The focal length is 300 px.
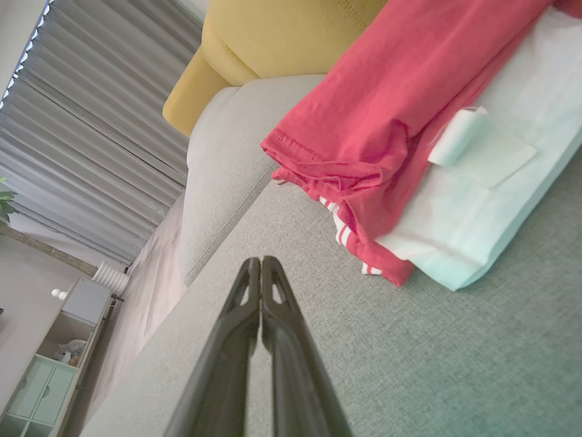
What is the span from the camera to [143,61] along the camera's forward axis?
301.9cm

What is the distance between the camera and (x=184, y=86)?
2498 millimetres

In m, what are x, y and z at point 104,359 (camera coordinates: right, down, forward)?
(-1.510, 1.143, 2.182)

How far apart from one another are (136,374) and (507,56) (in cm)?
49.2

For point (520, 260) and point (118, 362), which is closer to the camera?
point (520, 260)

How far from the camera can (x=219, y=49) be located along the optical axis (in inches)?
60.23

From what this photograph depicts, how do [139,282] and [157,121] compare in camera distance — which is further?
[157,121]

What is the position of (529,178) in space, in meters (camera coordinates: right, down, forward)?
(0.099, -0.016, 0.134)

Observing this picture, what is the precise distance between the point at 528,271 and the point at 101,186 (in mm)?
3955

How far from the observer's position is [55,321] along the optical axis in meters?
2.227

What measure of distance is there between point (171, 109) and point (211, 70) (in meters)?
0.487

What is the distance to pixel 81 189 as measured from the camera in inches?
128.31

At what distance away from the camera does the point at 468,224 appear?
143 mm

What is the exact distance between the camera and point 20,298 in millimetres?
2296

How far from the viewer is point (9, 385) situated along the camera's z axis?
174.1cm

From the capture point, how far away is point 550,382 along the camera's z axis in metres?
0.104

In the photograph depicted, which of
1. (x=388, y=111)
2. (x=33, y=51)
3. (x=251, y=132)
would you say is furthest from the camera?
(x=33, y=51)

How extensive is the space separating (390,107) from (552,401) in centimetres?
13.8

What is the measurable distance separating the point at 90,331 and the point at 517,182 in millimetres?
3043

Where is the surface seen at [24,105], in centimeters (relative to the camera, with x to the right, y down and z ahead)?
(-271.1, -117.0, 280.2)

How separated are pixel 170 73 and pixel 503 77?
359.2 cm

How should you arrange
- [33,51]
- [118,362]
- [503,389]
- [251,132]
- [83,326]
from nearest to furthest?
1. [503,389]
2. [251,132]
3. [118,362]
4. [83,326]
5. [33,51]

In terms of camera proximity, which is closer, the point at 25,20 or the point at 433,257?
the point at 433,257
